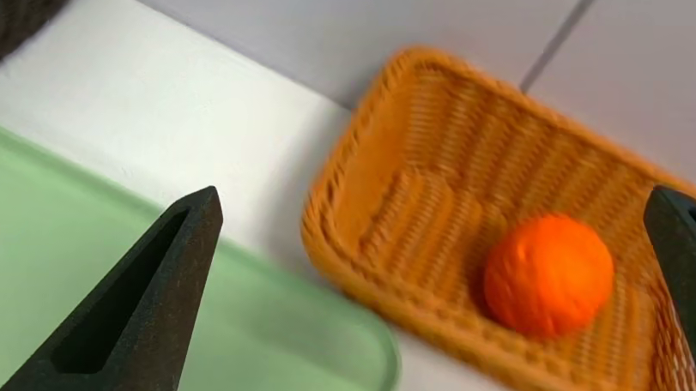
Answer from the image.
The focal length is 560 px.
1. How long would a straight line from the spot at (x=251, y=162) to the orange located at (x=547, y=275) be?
21.0 cm.
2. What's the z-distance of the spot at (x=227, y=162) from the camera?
38.7 cm.
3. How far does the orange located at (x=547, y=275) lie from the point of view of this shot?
30.5 cm.
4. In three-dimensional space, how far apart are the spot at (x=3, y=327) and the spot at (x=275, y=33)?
26.5 cm.
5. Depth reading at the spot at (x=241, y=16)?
43.1 cm.
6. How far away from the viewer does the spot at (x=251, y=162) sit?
39.3 cm.
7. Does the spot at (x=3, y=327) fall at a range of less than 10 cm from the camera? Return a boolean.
False
